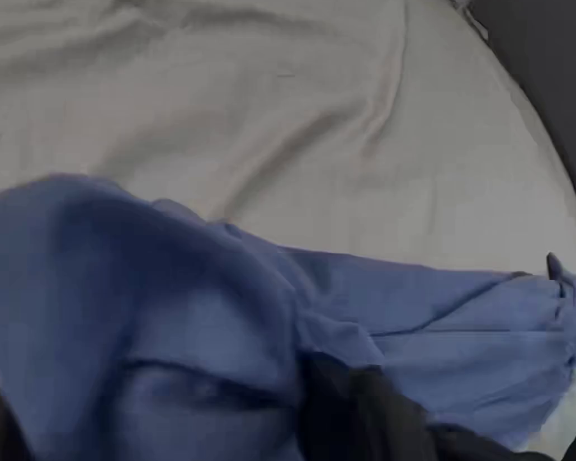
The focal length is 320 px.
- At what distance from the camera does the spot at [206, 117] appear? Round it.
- 6in
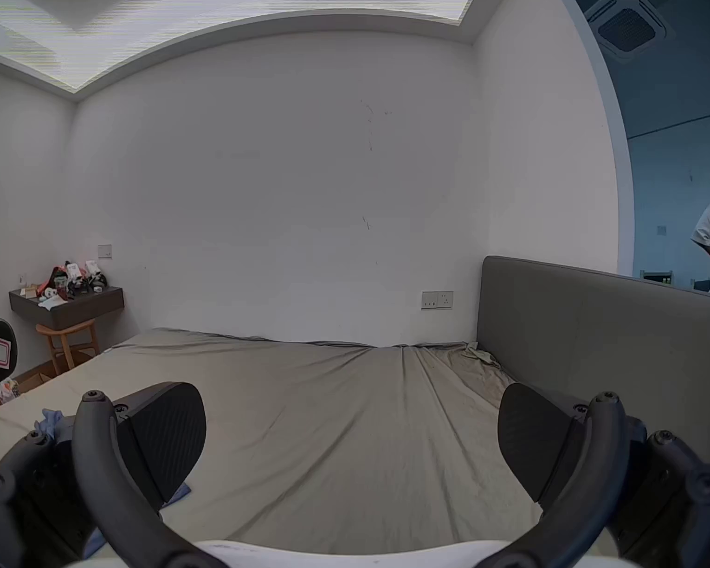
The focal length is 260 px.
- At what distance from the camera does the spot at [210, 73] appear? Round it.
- 43in
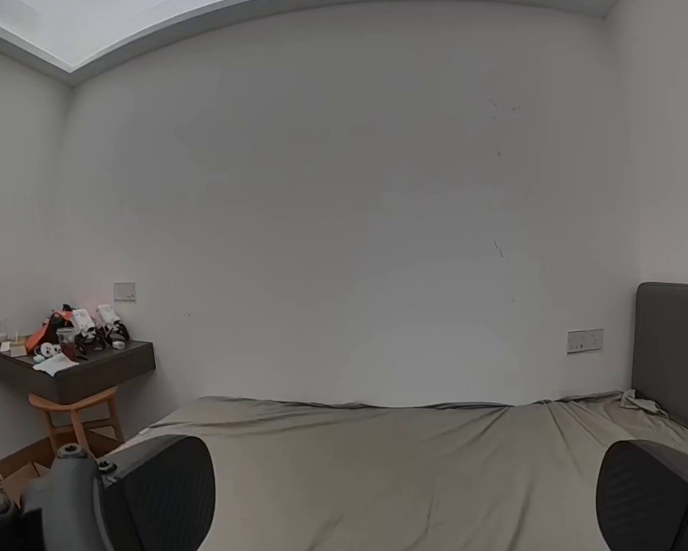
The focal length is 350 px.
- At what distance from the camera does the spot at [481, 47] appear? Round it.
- 49in
